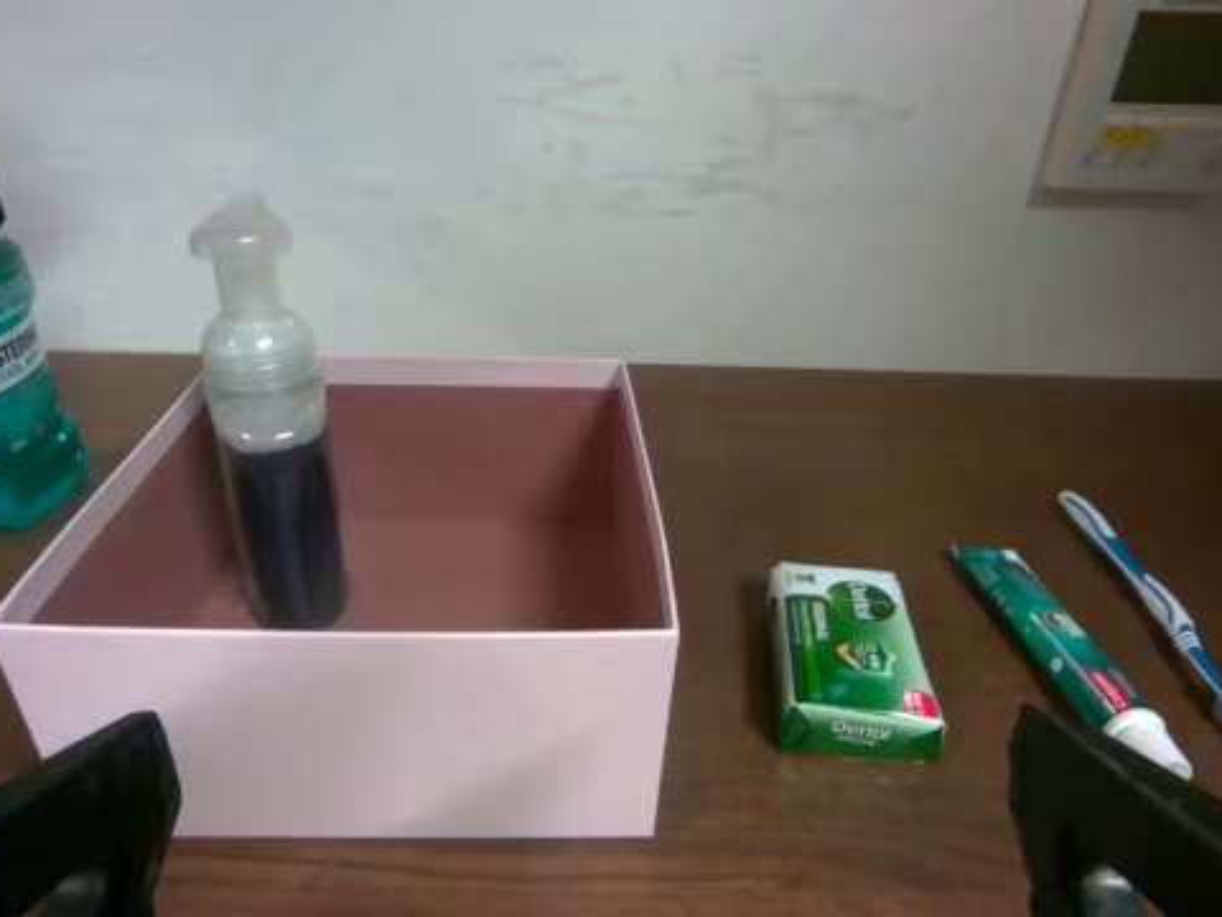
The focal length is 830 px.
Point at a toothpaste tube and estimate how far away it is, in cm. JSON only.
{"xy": [1067, 653], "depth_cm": 33.5}
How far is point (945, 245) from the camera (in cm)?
58.5
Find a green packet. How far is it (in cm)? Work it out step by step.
Location: (851, 678)
Edge pixels: (777, 662), (922, 662)
Size in the image = 922 - 777 = 145 px
Actual size ≈ 5.5 cm
Distance from the camera = focal length · actual size / size in the image = 830 · 5.5 / 145 = 31.5 cm
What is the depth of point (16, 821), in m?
0.070
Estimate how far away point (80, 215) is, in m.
0.573
